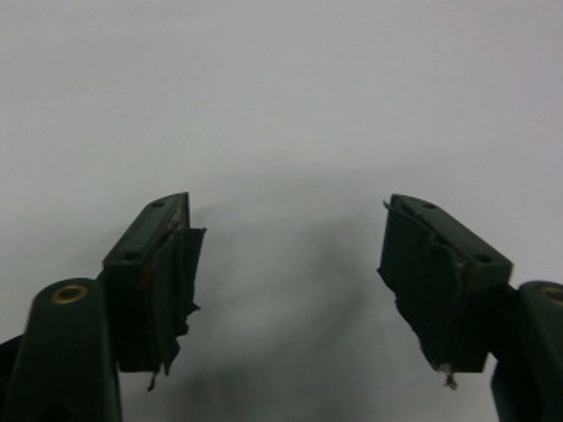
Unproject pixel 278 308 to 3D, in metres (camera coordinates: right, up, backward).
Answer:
(-0.001, -0.029, -0.113)

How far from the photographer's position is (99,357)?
51 millimetres

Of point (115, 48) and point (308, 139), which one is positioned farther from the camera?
point (115, 48)

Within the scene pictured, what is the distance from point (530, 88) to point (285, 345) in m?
0.140

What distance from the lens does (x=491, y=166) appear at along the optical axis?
143 mm

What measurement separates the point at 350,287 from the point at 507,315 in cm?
5.3

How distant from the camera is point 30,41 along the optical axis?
16.3 centimetres

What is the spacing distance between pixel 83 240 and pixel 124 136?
0.042m

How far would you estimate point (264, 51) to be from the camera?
164mm

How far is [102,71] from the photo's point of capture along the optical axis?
0.155 metres

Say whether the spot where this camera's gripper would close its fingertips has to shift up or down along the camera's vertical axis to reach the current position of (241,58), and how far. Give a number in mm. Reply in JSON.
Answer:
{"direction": "up", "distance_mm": 67}

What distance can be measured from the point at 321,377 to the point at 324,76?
11.3 cm

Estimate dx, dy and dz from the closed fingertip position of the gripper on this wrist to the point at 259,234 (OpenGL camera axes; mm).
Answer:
(-9, -6, -11)

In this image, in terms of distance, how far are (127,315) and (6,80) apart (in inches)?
5.63

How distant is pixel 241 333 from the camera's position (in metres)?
0.109

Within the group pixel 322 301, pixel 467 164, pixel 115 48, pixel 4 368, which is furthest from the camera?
pixel 115 48

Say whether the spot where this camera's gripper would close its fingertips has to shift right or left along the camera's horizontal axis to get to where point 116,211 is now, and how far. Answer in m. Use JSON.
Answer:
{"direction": "left", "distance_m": 0.058}

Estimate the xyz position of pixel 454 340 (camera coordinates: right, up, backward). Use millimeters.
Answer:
(33, -25, -75)

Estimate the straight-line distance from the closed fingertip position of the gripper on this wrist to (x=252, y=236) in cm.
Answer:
1.7

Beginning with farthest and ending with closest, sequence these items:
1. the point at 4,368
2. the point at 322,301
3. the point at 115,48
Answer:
the point at 115,48, the point at 322,301, the point at 4,368

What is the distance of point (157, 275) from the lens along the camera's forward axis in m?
0.071

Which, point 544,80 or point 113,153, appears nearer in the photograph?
point 113,153

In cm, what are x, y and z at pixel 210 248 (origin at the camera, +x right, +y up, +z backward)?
(-2.3, -1.2, -12.3)

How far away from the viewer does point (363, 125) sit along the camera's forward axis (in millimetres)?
146

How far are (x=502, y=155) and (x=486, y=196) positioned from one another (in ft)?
0.074

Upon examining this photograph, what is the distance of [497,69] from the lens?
16.4cm

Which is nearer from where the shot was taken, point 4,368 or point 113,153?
point 4,368
